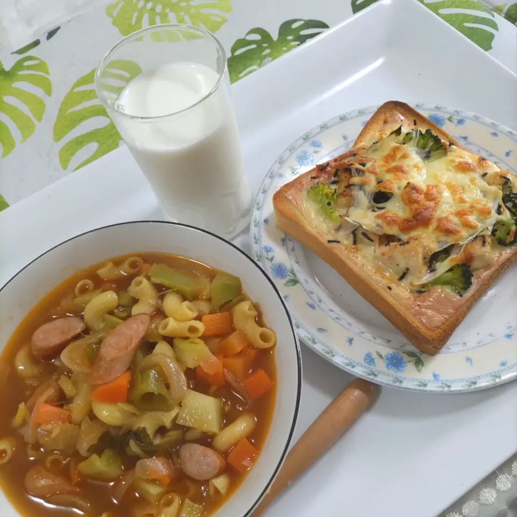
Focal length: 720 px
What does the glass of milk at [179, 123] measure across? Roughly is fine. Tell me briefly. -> 2 inches or so.
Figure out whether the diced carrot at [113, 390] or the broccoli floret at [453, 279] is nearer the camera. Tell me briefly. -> The diced carrot is closer to the camera.
